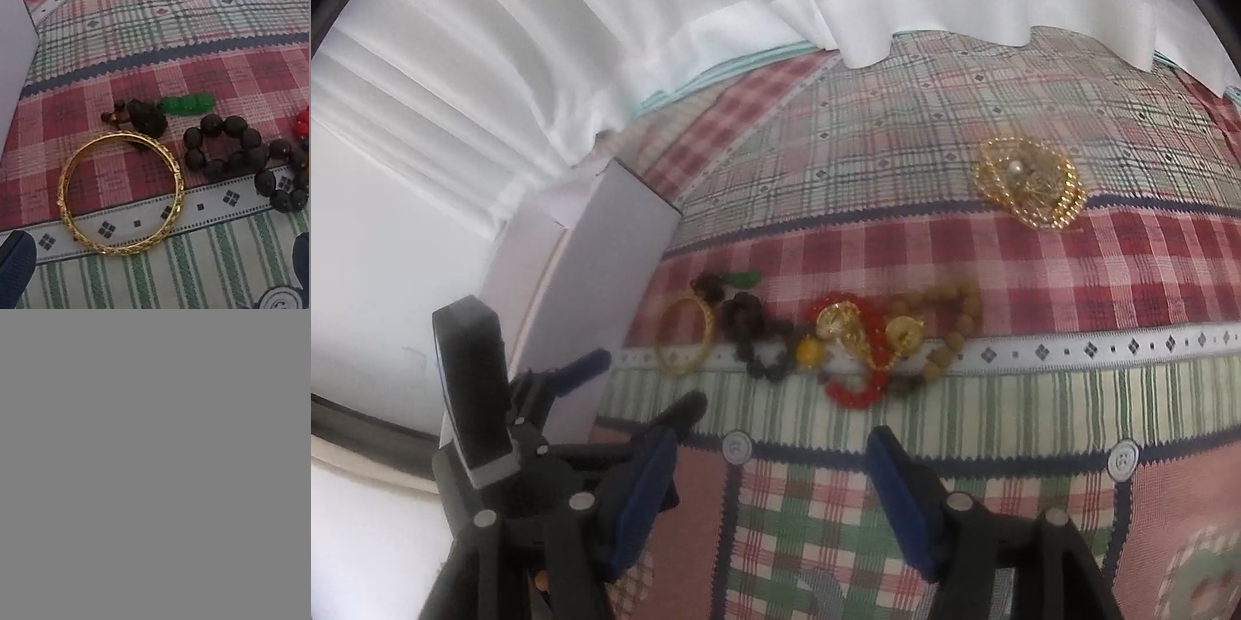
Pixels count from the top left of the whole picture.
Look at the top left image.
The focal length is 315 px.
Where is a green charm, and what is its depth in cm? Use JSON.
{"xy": [190, 103], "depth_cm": 18.0}
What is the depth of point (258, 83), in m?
0.19
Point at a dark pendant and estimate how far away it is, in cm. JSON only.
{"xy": [142, 120], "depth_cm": 17.2}
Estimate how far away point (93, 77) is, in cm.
19.3
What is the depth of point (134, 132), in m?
0.17
